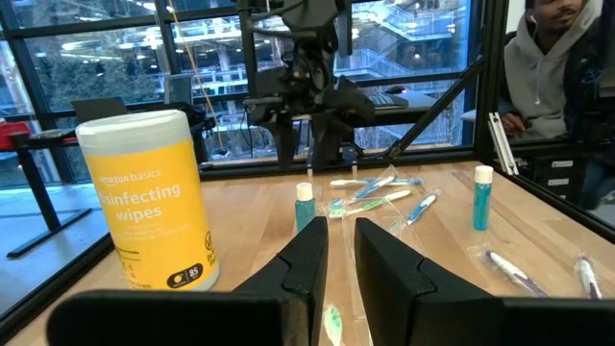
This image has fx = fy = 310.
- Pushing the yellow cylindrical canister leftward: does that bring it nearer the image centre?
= no
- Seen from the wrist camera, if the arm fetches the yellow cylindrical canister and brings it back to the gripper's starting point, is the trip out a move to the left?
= yes
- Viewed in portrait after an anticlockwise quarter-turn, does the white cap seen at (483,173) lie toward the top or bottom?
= top
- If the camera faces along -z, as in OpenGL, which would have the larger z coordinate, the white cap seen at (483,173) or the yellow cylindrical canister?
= the yellow cylindrical canister
